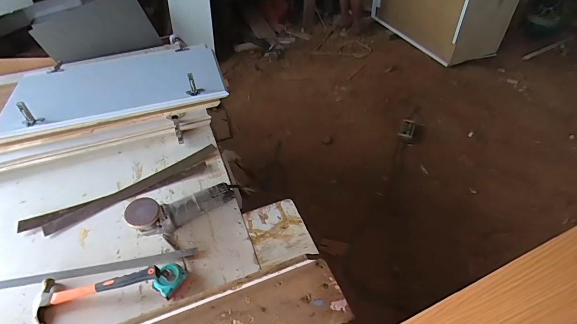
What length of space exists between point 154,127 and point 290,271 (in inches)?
28.75

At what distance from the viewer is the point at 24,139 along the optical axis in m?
1.017

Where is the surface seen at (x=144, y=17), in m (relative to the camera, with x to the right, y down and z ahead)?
(-0.757, -0.757, 1.631)

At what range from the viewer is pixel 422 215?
182.0cm

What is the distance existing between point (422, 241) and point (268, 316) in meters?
1.315

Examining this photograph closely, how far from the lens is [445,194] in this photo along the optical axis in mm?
1904

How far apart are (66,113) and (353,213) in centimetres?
144.1

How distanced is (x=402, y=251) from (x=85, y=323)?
1.459 metres

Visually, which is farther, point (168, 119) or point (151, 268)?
point (168, 119)

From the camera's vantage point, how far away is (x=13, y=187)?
0.957m

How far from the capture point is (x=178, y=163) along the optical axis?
1003mm

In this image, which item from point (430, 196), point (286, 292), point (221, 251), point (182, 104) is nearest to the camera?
point (286, 292)

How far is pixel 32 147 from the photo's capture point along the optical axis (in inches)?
40.05

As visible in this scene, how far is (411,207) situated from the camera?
1.850 metres

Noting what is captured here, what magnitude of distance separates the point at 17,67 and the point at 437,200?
7.689ft

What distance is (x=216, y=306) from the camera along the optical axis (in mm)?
666

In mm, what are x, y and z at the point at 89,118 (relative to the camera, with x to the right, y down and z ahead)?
(-679, -147, 1058)

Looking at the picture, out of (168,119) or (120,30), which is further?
(120,30)

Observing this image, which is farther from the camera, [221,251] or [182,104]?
[182,104]

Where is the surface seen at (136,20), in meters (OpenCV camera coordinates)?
(-0.798, -0.740, 1.627)

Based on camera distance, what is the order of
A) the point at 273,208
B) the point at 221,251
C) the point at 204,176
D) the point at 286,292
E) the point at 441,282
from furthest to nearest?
the point at 441,282, the point at 204,176, the point at 273,208, the point at 221,251, the point at 286,292

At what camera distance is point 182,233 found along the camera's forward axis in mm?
821

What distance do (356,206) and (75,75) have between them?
1.525m
